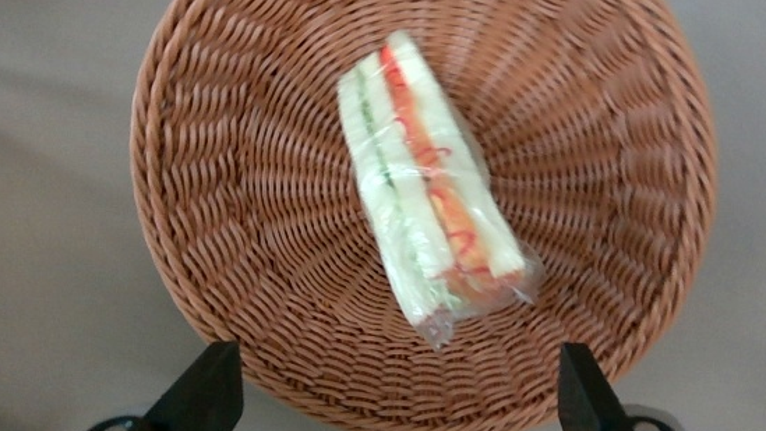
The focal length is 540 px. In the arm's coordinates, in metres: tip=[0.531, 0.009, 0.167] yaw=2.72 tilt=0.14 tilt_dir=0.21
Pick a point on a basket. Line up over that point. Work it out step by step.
Basket: at (554, 45)
Where the gripper would land: (420, 301)
Offset right in the image ≈ 0.055 m
Offset up in the image ≈ 0.088 m
Image right, in the arm's axes = (cos(yaw), sin(yaw)) = (cos(2.72), sin(2.72)) = (-0.912, 0.409)
Image up, in the arm's axes = (-sin(yaw), cos(yaw)) = (-0.409, -0.912)
Move = offset right × image right + offset up × image up = 0.055 × (-0.912, 0.409) + 0.088 × (-0.409, -0.912) = (-0.086, -0.058) m
New position = tip + move = (0.531, 0.009) + (-0.086, -0.058) = (0.445, -0.049) m
Length of the move = √((-0.086)² + (-0.058)²) = 0.104 m
Lined up before moving (within 0.02 m)? 0.104 ≥ 0.02, so no
